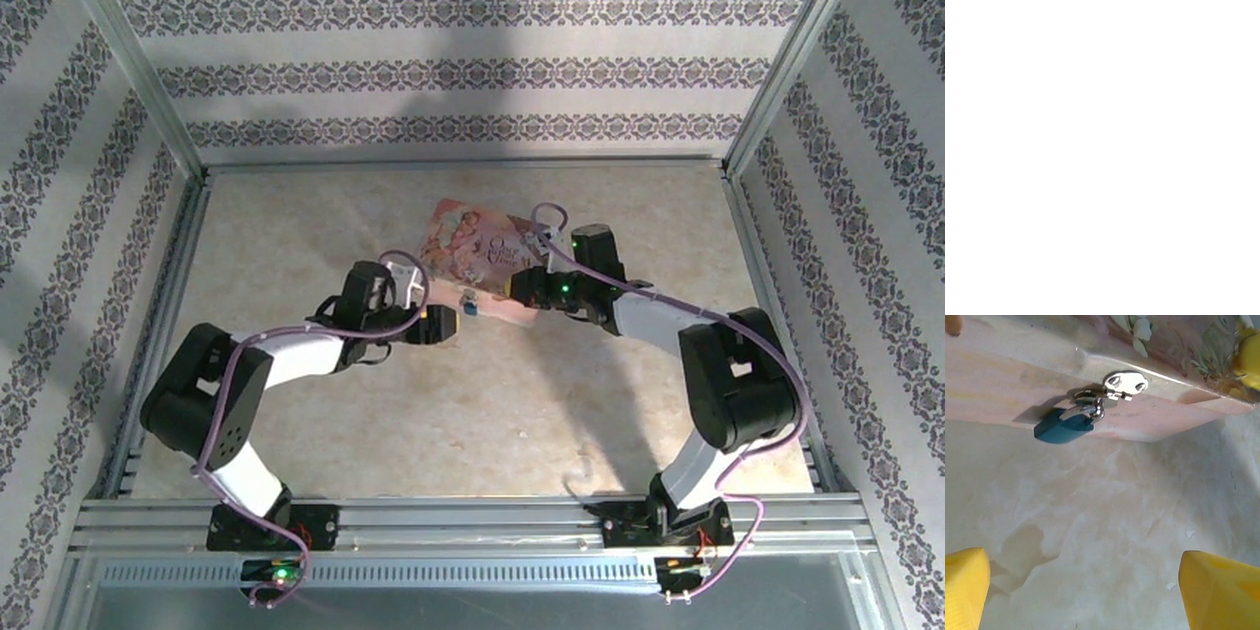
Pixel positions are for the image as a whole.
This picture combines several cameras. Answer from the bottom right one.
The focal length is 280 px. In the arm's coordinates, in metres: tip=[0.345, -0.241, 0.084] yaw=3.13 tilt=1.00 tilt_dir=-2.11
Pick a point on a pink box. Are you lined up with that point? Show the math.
Pink box: pixel (967, 382)
Going straight down, the gripper lands at: (1003, 564)
Error right in the picture ≈ -0.043 m
Error up in the picture ≈ 0.066 m
Picture right, in the arm's axes = (cos(yaw), sin(yaw)) = (cos(3.13), sin(3.13)) = (-1.000, 0.012)
Picture up, in the arm's axes = (-sin(yaw), cos(yaw)) = (-0.012, -1.000)
Move = error right × picture right + error up × picture up = -0.043 × (-1.000, 0.012) + 0.066 × (-0.012, -1.000) = (0.042, -0.067) m
New position = tip + move = (0.345, -0.241) + (0.042, -0.067) = (0.387, -0.308) m
Distance to move = √(0.042² + (-0.067)²) = 0.079 m
Lined up (within 0.02 m)? 0.079 ≥ 0.02, so no
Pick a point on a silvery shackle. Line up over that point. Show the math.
Silvery shackle: pixel (1088, 407)
Going straight down, the gripper lands at: (1003, 564)
Error right in the picture ≈ 0.009 m
Error up in the picture ≈ 0.069 m
Picture right, in the arm's axes = (cos(yaw), sin(yaw)) = (cos(3.13), sin(3.13)) = (-1.000, 0.012)
Picture up, in the arm's axes = (-sin(yaw), cos(yaw)) = (-0.012, -1.000)
Move = error right × picture right + error up × picture up = 0.009 × (-1.000, 0.012) + 0.069 × (-0.012, -1.000) = (-0.010, -0.069) m
New position = tip + move = (0.345, -0.241) + (-0.010, -0.069) = (0.335, -0.310) m
Distance to move = √((-0.010)² + (-0.069)²) = 0.070 m
Lined up already (within 0.02 m)? 0.070 ≥ 0.02, so no
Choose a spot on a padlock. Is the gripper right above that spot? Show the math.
Padlock: pixel (1064, 428)
Going straight down, the gripper lands at: (1003, 564)
Error right in the picture ≈ 0.008 m
Error up in the picture ≈ 0.065 m
Picture right, in the arm's axes = (cos(yaw), sin(yaw)) = (cos(3.13), sin(3.13)) = (-1.000, 0.012)
Picture up, in the arm's axes = (-sin(yaw), cos(yaw)) = (-0.012, -1.000)
Move = error right × picture right + error up × picture up = 0.008 × (-1.000, 0.012) + 0.065 × (-0.012, -1.000) = (-0.009, -0.065) m
New position = tip + move = (0.345, -0.241) + (-0.009, -0.065) = (0.336, -0.306) m
Distance to move = √((-0.009)² + (-0.065)²) = 0.066 m
Lined up (within 0.02 m)? 0.066 ≥ 0.02, so no
